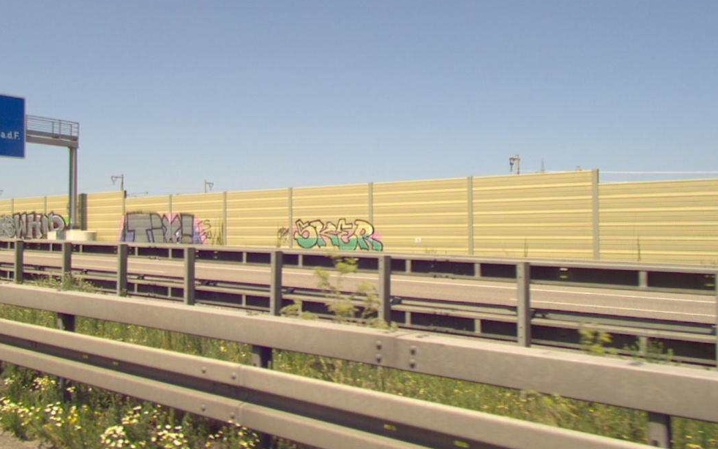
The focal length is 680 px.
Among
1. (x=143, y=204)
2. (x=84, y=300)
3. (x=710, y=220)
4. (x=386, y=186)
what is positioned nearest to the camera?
(x=84, y=300)

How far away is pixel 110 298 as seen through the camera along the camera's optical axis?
1269 centimetres

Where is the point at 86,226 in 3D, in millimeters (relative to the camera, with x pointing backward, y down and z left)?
(-46514, 135, 19443)

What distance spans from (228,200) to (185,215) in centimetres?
395

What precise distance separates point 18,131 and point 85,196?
6732mm

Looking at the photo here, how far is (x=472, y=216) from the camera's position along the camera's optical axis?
1172 inches

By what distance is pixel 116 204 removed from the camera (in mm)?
44449

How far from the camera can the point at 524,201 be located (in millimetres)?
28441

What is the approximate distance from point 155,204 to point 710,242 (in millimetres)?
30197

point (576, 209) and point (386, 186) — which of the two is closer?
point (576, 209)

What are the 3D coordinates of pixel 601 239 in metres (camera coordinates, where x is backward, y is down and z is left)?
(-26.83, 0.54, -8.91)

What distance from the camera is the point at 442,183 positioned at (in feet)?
99.9

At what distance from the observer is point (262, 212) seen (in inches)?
1438

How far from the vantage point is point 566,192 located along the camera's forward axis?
27.5 meters

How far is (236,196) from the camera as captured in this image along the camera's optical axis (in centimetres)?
3769

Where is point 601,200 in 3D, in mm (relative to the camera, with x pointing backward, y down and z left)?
(-26860, -897, -8930)

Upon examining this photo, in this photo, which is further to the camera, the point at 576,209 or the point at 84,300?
the point at 576,209

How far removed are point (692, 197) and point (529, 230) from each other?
5.75 m

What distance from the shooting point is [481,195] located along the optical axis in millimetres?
29482

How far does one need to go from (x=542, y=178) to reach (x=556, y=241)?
246 cm

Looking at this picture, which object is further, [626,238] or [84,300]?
[626,238]

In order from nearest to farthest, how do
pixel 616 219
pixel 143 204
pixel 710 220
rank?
pixel 710 220 < pixel 616 219 < pixel 143 204

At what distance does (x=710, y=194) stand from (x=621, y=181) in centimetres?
280
